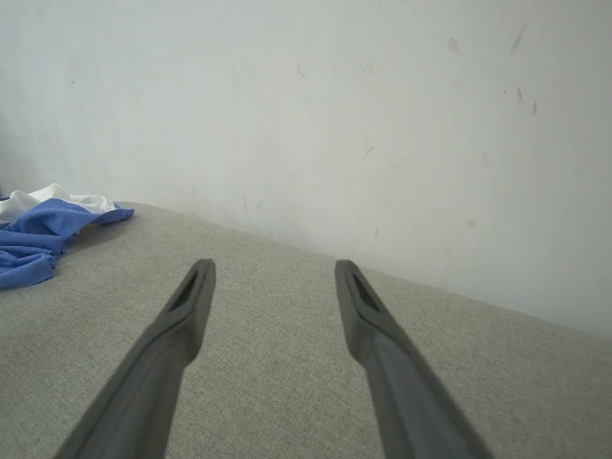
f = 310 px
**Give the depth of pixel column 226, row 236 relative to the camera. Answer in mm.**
455 mm

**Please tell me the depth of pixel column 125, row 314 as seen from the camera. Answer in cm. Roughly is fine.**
28 cm

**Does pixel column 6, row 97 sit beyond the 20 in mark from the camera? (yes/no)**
Yes

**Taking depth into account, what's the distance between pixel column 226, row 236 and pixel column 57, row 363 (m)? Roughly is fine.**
0.26 m

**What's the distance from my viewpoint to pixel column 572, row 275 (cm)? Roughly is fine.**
41 cm

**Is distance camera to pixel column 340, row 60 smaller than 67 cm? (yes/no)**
Yes

